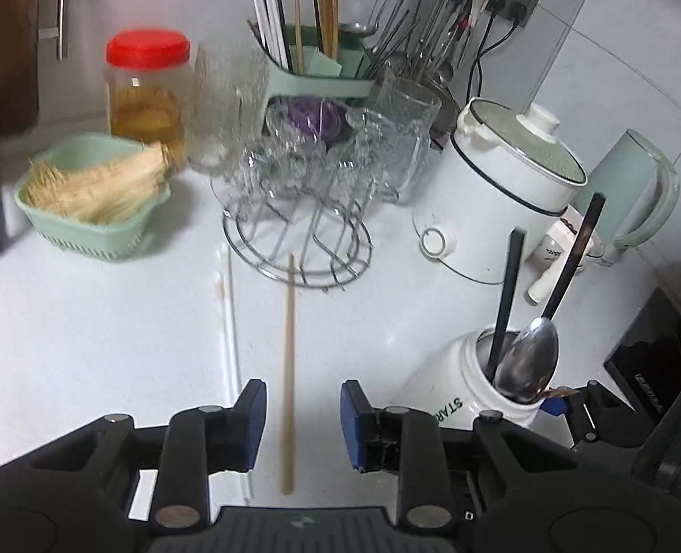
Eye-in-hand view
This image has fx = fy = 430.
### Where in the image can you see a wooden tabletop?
This photo doesn't show any wooden tabletop.

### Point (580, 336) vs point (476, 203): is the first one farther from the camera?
Yes.

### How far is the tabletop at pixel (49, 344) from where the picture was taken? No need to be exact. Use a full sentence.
Measured from the camera, the tabletop at pixel (49, 344) is 28 cm away.

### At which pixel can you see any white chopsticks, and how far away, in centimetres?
(226, 310), 37 cm

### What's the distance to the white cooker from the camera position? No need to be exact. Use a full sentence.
Measured from the camera, the white cooker is 43 cm away.

